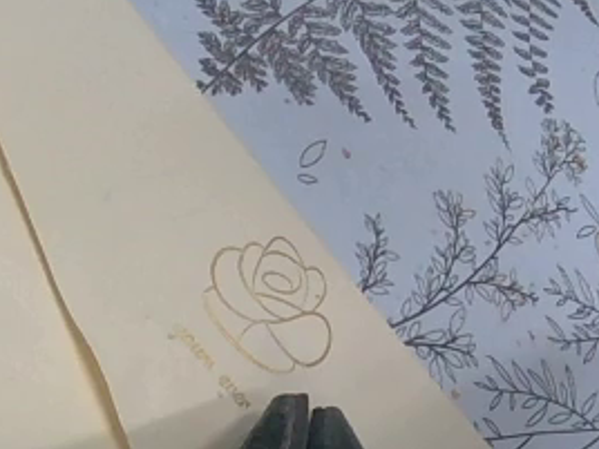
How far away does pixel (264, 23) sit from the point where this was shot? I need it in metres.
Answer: 0.183 m.
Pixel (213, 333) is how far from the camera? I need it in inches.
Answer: 5.8 in.
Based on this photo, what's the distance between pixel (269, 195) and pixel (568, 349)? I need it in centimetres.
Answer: 8.5 cm.
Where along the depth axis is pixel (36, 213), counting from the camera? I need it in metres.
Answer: 0.139 m.
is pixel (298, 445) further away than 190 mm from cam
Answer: No.
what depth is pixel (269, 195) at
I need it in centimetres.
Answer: 16.6 cm.
